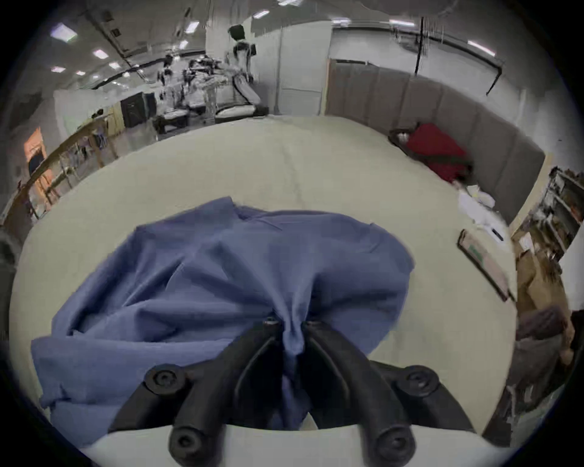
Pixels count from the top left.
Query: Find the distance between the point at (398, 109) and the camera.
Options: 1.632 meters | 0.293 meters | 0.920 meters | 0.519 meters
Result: 0.519 meters
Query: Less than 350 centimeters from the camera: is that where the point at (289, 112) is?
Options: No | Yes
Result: Yes
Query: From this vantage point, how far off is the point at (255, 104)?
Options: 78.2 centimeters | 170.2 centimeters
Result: 170.2 centimeters
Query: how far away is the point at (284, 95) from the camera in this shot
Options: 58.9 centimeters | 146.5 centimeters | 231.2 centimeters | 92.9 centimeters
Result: 231.2 centimeters
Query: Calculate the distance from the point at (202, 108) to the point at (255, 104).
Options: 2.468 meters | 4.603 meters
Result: 2.468 meters
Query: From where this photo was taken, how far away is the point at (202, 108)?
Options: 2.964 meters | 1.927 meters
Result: 2.964 meters
